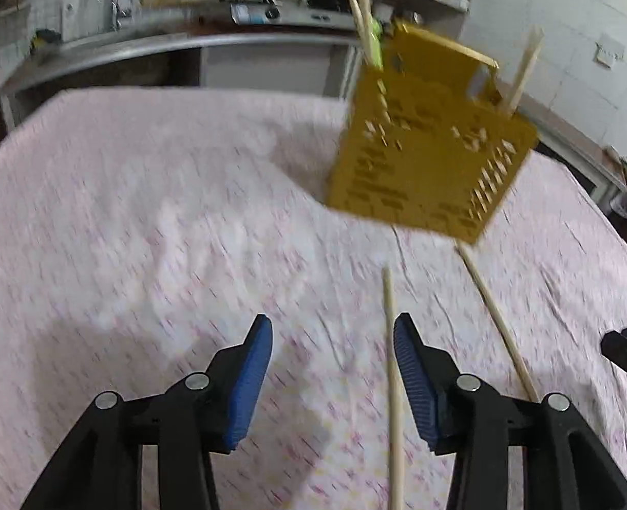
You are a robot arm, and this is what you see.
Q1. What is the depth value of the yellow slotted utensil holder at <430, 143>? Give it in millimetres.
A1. Looks like 219 millimetres.

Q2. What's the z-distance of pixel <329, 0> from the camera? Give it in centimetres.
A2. Depth: 101.6 centimetres.

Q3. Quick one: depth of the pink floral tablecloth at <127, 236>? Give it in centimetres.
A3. I'd say 21.2 centimetres.

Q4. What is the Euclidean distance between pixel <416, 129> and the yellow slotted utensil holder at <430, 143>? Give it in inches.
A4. Straight line: 0.6 inches.

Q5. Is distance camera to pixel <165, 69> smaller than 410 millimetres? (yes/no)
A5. No.

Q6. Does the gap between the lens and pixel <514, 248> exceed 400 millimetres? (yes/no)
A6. No.

